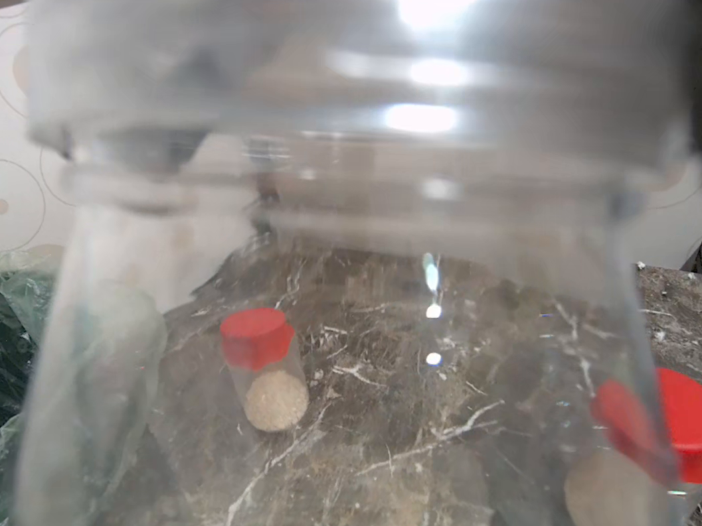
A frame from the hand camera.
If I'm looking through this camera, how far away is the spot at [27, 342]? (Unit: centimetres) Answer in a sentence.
From the viewpoint of this photo, the spot at [27, 342] is 32.1 centimetres away.
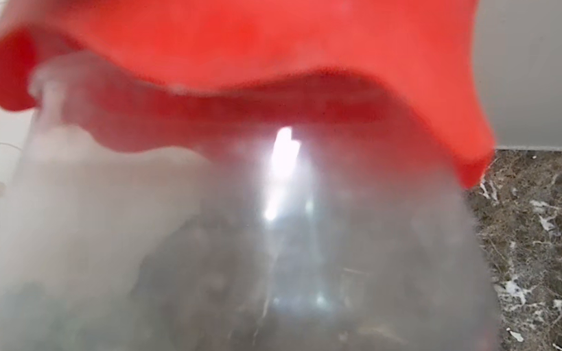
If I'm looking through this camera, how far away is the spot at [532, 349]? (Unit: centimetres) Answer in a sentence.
From the viewpoint of this photo, the spot at [532, 349] is 42.3 centimetres away.
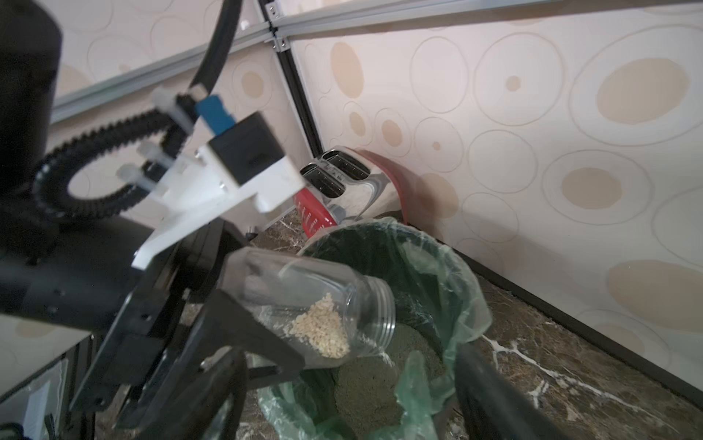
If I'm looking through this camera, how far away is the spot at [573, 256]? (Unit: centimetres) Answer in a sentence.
From the viewpoint of this photo, the spot at [573, 256] is 37.5 centimetres away.
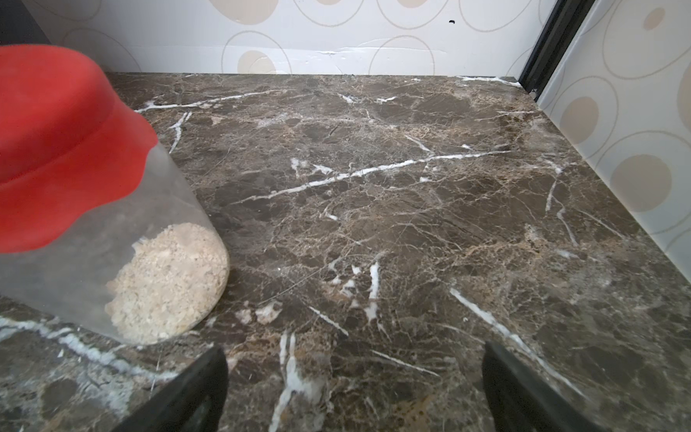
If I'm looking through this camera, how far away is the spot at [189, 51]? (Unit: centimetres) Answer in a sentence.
From the viewpoint of this photo, the spot at [189, 51] is 38.5 centimetres away.
